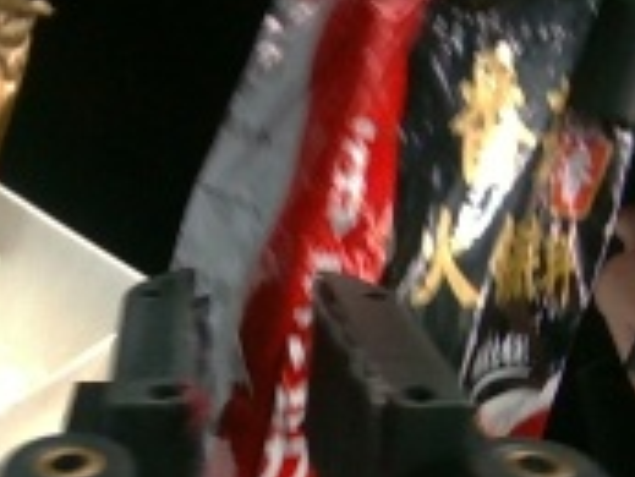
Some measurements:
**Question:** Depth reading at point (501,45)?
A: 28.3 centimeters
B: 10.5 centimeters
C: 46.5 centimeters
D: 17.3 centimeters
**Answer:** D

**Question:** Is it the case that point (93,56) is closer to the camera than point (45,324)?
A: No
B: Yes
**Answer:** A

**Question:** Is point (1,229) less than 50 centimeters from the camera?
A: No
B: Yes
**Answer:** B

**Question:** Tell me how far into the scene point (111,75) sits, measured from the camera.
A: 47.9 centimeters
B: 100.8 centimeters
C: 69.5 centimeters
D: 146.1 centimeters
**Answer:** B

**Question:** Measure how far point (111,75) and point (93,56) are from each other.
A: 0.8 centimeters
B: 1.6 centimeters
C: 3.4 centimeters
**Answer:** C

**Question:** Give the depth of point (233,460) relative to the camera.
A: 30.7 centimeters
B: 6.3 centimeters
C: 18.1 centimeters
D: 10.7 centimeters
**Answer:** D

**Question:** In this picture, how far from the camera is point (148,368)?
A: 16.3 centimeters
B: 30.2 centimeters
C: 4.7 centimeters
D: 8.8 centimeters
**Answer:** D

